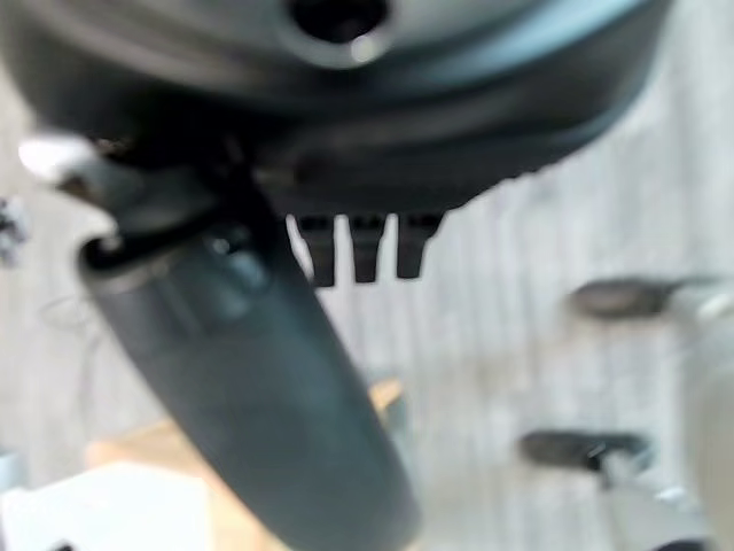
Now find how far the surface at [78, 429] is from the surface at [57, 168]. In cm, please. I get 159.7 centimetres.
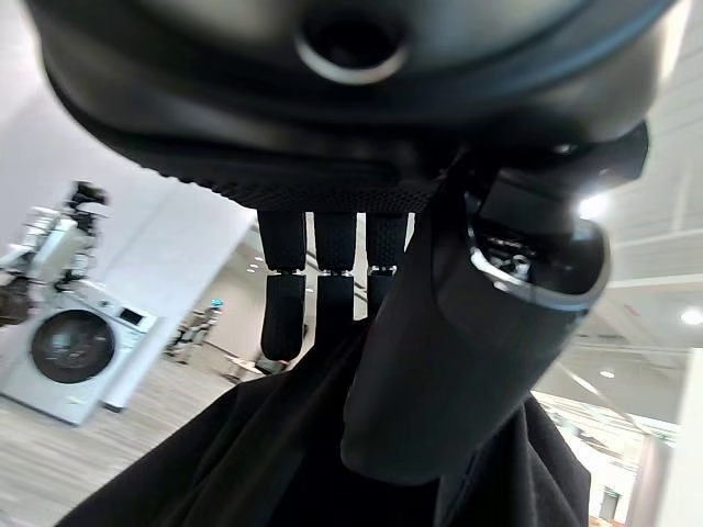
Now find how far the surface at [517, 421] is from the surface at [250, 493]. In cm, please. I get 6.8 centimetres.
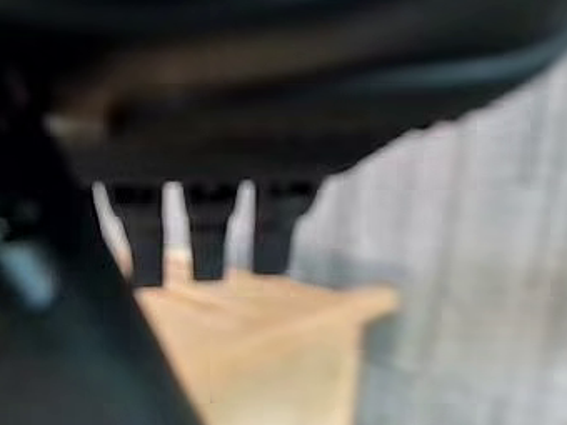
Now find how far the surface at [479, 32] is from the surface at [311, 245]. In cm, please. I get 64.8 centimetres.
